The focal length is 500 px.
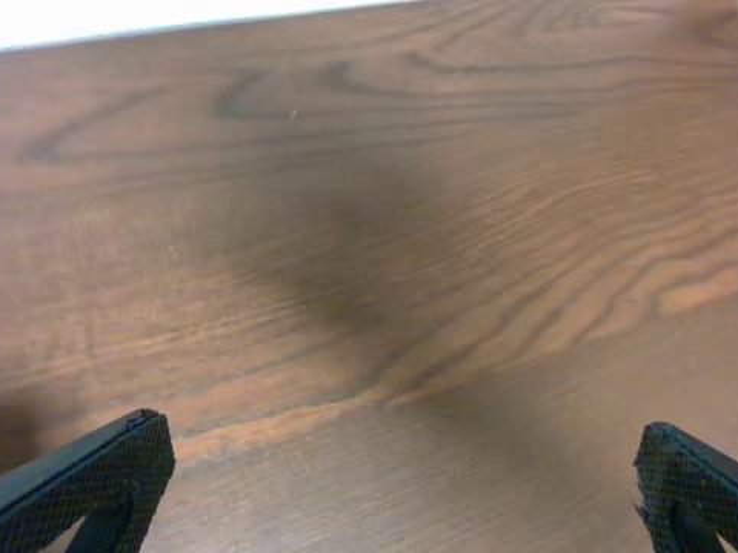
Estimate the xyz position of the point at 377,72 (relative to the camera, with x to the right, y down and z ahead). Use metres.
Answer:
(0.008, -0.177, 0.431)

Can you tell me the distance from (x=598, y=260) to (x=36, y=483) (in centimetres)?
38.7

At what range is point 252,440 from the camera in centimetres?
31.2

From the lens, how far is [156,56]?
0.41 metres

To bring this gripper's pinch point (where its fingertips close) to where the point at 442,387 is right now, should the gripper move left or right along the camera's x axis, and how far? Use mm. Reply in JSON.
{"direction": "right", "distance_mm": 44}

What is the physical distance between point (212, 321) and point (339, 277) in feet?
0.29

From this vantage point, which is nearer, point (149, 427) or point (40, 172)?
point (149, 427)

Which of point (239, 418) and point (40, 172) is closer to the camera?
point (239, 418)

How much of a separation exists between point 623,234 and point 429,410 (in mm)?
218

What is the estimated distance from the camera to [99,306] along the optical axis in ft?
1.10

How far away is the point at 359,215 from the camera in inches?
14.85

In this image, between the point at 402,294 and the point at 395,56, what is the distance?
22.5 centimetres

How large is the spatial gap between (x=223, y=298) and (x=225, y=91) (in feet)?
0.58

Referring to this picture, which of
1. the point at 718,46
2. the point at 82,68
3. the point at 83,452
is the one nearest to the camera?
the point at 83,452

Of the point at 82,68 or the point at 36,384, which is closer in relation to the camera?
the point at 36,384

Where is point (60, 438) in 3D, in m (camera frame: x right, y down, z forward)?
(-0.181, 0.096, 0.304)

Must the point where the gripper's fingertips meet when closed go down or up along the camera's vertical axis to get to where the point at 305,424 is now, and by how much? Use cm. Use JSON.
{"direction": "down", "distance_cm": 5.9}

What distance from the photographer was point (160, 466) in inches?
3.92

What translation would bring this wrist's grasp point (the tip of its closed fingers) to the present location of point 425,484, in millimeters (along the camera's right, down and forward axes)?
(30, 96, 216)

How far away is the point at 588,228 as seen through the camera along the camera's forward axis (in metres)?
0.39

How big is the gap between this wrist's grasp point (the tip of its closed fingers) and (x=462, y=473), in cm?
24.5

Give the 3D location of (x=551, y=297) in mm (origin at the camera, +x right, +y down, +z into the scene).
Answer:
(137, 16, 367)

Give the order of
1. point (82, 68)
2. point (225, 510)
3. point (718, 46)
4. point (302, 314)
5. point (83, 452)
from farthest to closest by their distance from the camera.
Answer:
1. point (718, 46)
2. point (82, 68)
3. point (302, 314)
4. point (225, 510)
5. point (83, 452)

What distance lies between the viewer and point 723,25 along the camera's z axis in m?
0.51

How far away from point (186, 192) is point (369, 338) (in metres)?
0.17

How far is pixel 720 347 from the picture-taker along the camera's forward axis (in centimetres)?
36.4

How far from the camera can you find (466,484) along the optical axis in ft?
1.03
